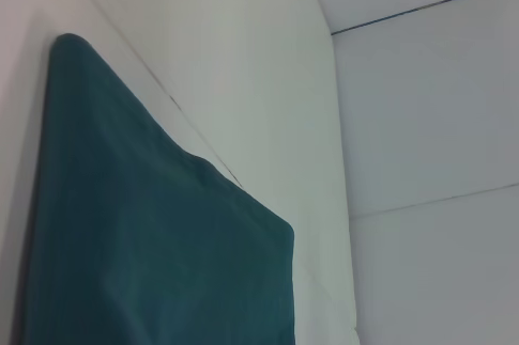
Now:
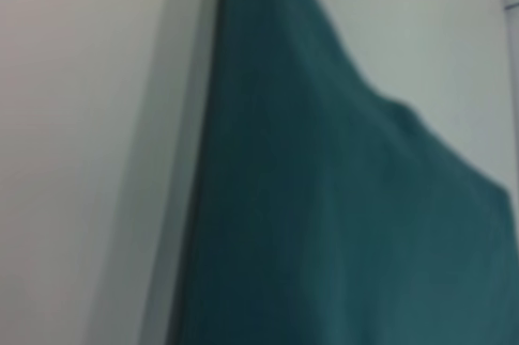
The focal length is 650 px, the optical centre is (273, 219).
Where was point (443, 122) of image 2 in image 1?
[265, 156]
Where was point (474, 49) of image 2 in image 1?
[297, 84]
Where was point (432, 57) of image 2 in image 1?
[253, 104]
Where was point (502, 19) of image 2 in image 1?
[330, 42]
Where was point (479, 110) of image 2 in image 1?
[303, 136]
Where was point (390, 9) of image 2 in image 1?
[209, 77]
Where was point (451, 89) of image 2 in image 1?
[272, 126]
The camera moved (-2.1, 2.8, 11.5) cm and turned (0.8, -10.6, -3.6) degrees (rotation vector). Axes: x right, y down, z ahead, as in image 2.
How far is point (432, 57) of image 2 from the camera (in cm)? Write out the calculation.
In image 1: (253, 104)
Lens distortion: small
Without the rotation = (253, 104) rotated by (-0.8, 10.6, 3.6) degrees = (381, 115)
Disparity in y = 115 - 57 = 58 px
Pixels from centre = 115 - 219 = -104 px
Depth = (focal length * move down - pixels from centre * move ahead) / disparity = (650 * 2.8 - (-104) * 11.5) / 58 = (1820 - (-1196)) / 58 = 3016 / 58 = 52.0 cm
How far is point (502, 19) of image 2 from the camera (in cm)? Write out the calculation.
In image 1: (330, 42)
Lens distortion: small
Without the rotation = (330, 42) rotated by (-0.8, 10.6, 3.6) degrees = (465, 53)
Disparity in x = 465 - 502 = -37 px
Pixels from centre = 465 - 273 = 192 px
Depth = (focal length * move right - pixels from centre * move ahead) / disparity = (650 * (-2.1) - 192 * 11.5) / (-37) = (-1365 - 2208) / (-37) = -3573 / (-37) = 96.6 cm
